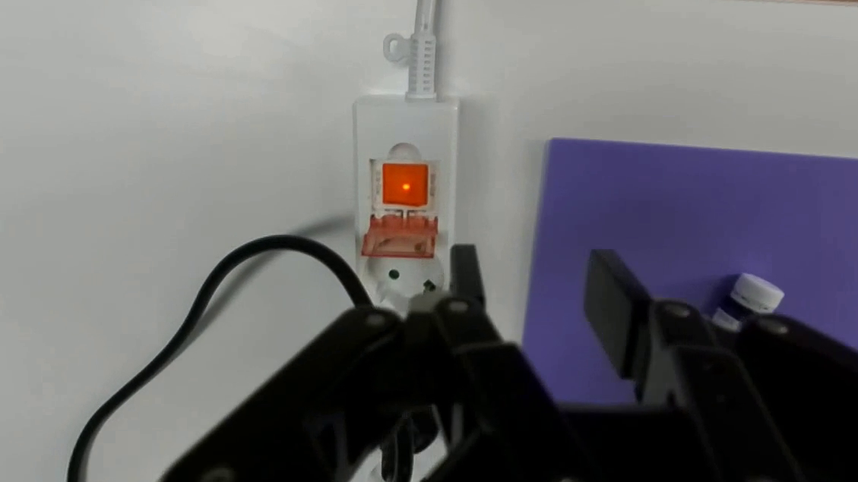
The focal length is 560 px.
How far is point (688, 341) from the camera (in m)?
0.113
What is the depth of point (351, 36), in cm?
28.3
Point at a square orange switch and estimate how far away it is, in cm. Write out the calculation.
Location: (404, 184)
Edge pixels: (381, 184), (427, 185)
Apparent span = √((427 − 381)² + (185 − 184)²) = 46 px
Actual span ≈ 2.2 cm
Depth = focal length × actual span ÷ apparent span = 560 × 2.2 ÷ 46 = 26.8 cm
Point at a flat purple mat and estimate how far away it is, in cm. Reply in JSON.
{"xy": [689, 203], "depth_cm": 30.2}
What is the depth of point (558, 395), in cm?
34.0
